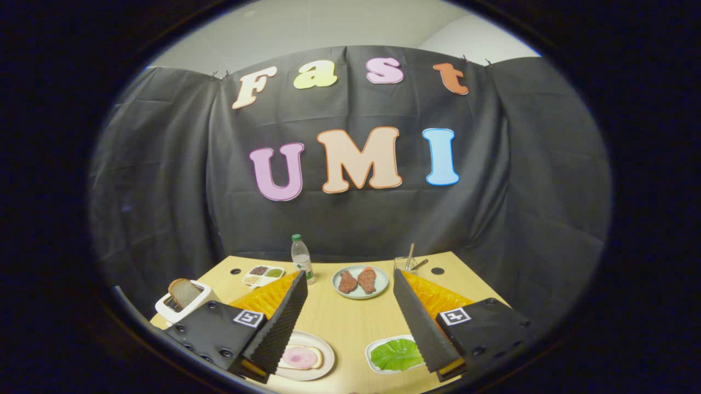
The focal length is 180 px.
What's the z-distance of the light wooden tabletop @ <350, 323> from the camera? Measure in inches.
16.1 in, roughly.
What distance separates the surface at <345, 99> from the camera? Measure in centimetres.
Somewhere near 74.3 cm.
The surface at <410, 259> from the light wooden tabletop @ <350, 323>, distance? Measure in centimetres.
Looks like 33.9 cm.
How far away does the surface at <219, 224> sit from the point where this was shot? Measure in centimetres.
82.1 cm, roughly.
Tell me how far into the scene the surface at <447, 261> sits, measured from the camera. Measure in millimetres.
I'd estimate 746 mm.
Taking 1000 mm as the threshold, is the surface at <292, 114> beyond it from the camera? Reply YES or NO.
NO
